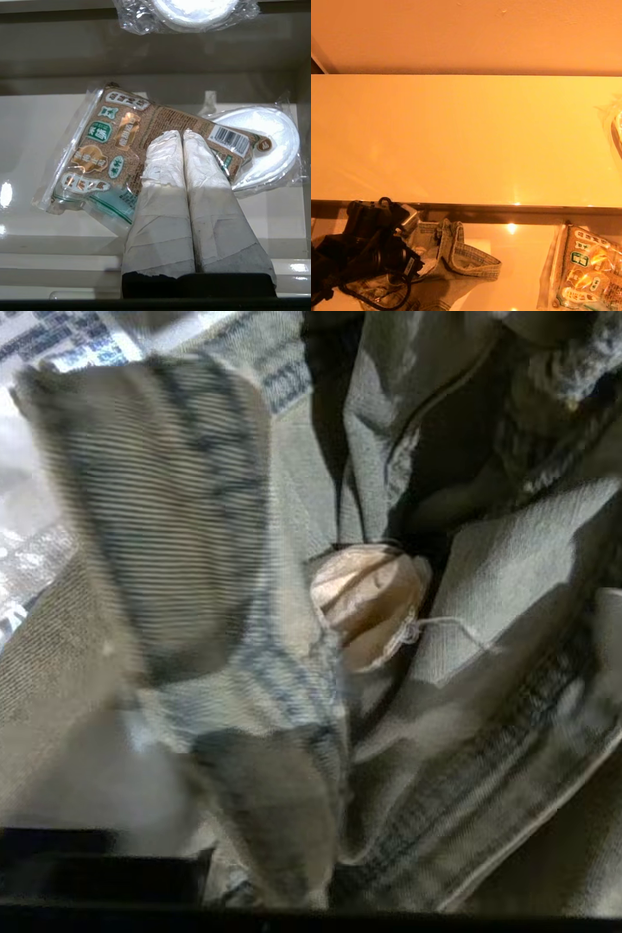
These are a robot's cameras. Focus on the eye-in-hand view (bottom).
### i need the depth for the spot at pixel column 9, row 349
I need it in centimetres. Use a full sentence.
The spot at pixel column 9, row 349 sits 16.3cm from the camera.

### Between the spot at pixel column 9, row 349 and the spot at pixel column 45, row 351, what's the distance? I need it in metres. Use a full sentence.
The actual distance between the spot at pixel column 9, row 349 and the spot at pixel column 45, row 351 is close to 0.009m.

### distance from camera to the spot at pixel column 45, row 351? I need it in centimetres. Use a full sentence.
Seen from the camera, the spot at pixel column 45, row 351 lies at a depth of 16.3cm.

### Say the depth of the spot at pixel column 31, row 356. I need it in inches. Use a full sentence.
Relative to the camera, the spot at pixel column 31, row 356 sits at a depth of 6.4in.

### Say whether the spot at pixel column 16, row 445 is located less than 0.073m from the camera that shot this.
no

